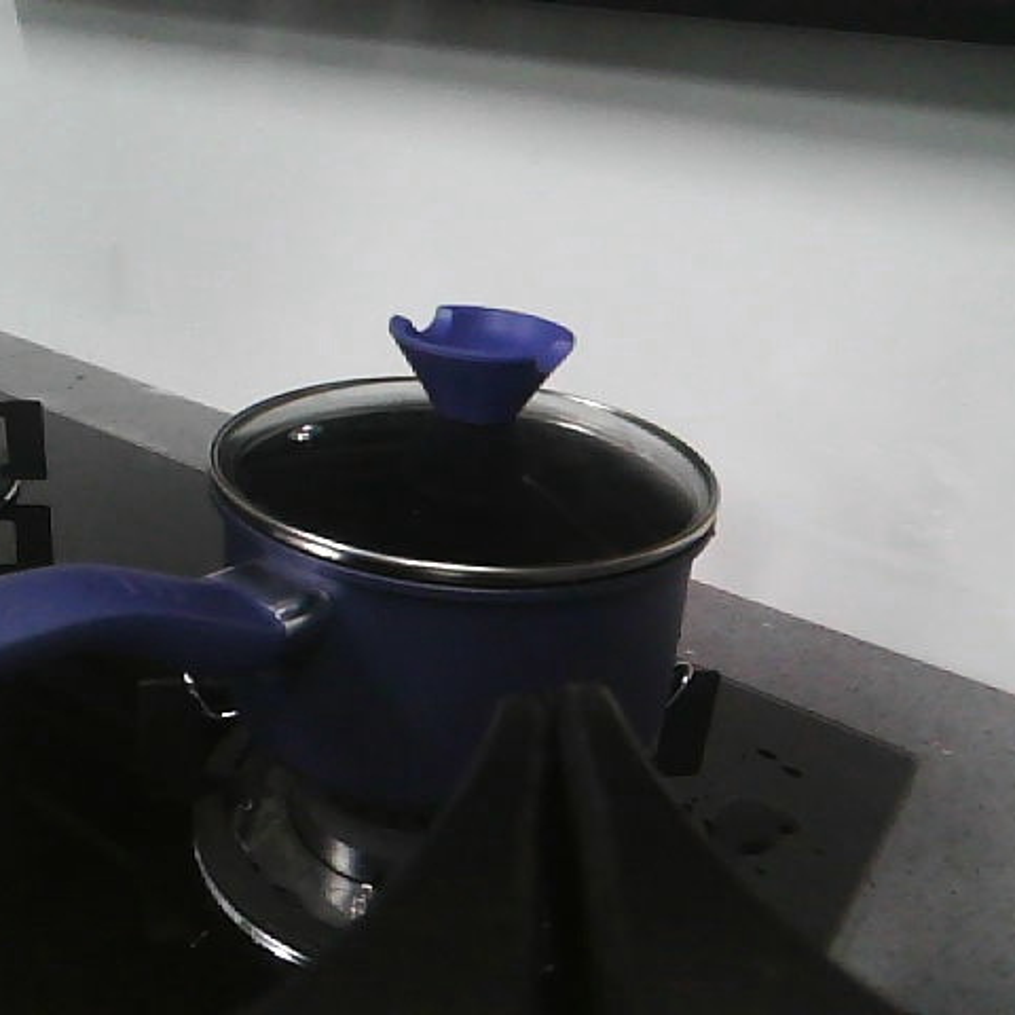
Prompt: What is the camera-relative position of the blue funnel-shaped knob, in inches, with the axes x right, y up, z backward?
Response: (-0.8, 1.5, -12.4)

